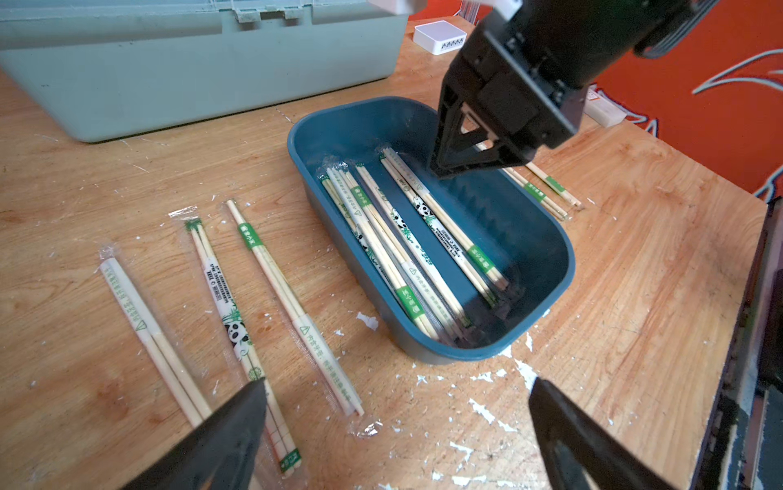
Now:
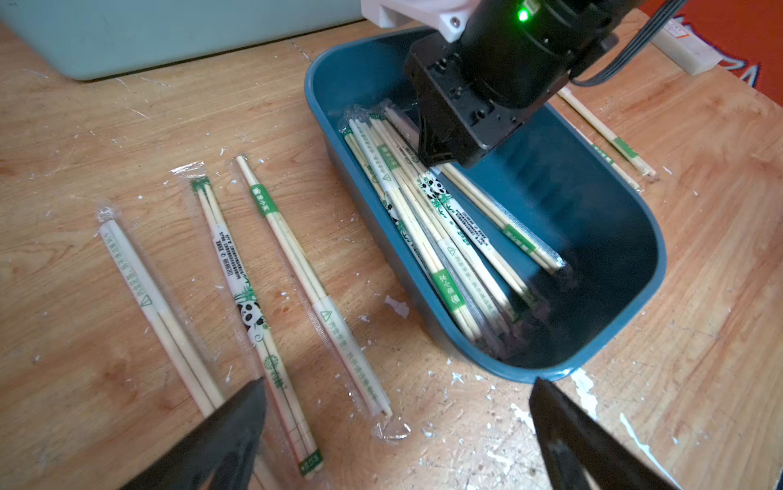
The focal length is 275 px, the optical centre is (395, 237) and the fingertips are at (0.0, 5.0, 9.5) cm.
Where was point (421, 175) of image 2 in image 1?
[389, 211]
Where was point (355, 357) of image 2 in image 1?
[330, 364]
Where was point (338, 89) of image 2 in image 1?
[317, 144]
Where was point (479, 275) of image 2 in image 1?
[438, 289]
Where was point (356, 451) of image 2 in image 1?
[332, 449]
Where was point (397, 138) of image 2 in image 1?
[369, 181]
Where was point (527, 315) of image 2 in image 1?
[477, 321]
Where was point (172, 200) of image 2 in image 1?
[167, 239]
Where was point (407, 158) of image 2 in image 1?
[377, 197]
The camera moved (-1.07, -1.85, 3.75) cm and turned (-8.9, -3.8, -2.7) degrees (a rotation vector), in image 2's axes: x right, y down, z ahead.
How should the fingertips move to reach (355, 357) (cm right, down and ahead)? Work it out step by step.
In image 1: (330, 364)
Lens distortion: small
Without the rotation = (330, 364) rotated by (8.9, 3.8, 2.7) degrees = (348, 311)
Parallax in y = 311 − 357 = -46 px
Pixels from centre = 311 − 237 = 74 px
Depth = (focal length × move down − pixels from centre × move ahead) / parallax = (275 × (-1.85) − 74 × 3.75) / (-46) = (-508.75 − 277.5) / (-46) = -786.25 / (-46) = 17.1 cm
Right of the camera ≈ -2.5 cm
Down from the camera ≈ 7.0 cm
Offset = (right, down, depth) − fingertips = (-2.5, 7.0, 17.1) − (0.0, 5.0, 9.5) = (-2.5, 2.0, 7.6) cm
Between the fingers? no
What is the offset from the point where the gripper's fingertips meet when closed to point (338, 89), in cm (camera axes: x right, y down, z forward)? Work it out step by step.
In image 1: (317, 144)
Lens distortion: small
Without the rotation = (317, 144) rotated by (8.9, 3.8, 2.7) degrees = (337, 92)
Parallax in y = 92 − 89 = 3 px, too small to triangulate
Depth by eye ≈ 22.3 cm
Right of the camera ≈ -4.6 cm
Down from the camera ≈ -11.3 cm
Offset = (right, down, depth) − fingertips = (-4.6, -11.3, 22.3) − (0.0, 5.0, 9.5) = (-4.6, -16.3, 12.8) cm
Between the fingers? no
